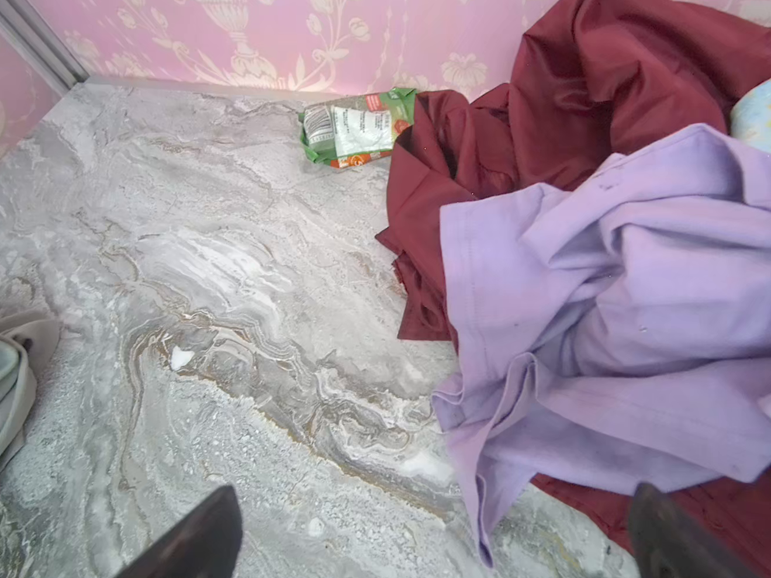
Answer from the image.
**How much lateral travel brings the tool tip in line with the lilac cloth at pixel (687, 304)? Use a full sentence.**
The arm's lateral step to align the jaws with the lilac cloth at pixel (687, 304) is 12.7 centimeters right.

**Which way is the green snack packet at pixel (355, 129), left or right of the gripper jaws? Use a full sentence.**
Relative to the gripper, the green snack packet at pixel (355, 129) is on the left.

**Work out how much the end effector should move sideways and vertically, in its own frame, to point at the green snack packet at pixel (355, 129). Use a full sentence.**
Aligning the claw with the green snack packet at pixel (355, 129) in the gripper frame takes 7.0 centimeters left and 3.7 centimeters up.

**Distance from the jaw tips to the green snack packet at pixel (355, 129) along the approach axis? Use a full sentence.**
In the gripper's forward direction, the gap from the tips to the green snack packet at pixel (355, 129) measures 36.0 centimeters.

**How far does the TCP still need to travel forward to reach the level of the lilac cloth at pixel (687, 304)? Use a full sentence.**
Moving straight along its axis, the tool tip reaches the level of the lilac cloth at pixel (687, 304) after 10.4 centimeters.

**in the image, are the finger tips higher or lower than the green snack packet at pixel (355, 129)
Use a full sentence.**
In the image, the finger tips appear lower than the green snack packet at pixel (355, 129).

